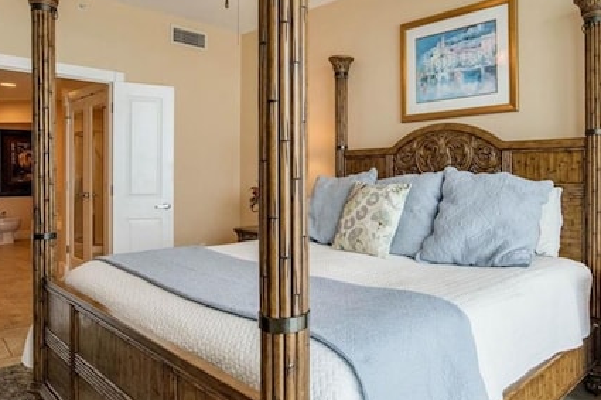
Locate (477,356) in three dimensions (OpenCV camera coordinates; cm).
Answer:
(58, 51, 145)

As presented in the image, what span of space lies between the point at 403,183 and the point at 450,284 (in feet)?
3.53

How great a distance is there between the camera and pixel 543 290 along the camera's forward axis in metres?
1.90

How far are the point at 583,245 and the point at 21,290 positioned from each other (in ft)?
17.7

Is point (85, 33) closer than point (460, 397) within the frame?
No

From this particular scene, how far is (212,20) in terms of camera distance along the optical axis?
4.85 metres

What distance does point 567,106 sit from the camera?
2.64 meters

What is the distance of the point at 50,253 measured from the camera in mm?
2464

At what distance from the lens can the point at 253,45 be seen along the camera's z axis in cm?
508

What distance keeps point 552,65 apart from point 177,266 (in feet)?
8.15

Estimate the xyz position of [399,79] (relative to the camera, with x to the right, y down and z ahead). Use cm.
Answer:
(79, -95, 353)

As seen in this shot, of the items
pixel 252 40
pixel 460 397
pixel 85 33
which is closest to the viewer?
pixel 460 397

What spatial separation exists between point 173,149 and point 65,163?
145 centimetres

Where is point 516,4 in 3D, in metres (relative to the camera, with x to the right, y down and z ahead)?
(1.41, -1.27, 2.82)

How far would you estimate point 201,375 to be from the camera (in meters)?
1.23

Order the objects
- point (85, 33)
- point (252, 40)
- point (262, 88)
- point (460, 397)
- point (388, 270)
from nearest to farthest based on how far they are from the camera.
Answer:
1. point (262, 88)
2. point (460, 397)
3. point (388, 270)
4. point (85, 33)
5. point (252, 40)

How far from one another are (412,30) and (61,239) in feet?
14.4

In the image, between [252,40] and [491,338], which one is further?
[252,40]

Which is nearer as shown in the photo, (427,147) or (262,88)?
(262,88)

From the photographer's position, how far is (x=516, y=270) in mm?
2018

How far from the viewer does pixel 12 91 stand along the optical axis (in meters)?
7.12

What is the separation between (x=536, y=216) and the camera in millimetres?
2219

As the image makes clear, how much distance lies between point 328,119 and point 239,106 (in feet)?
5.18
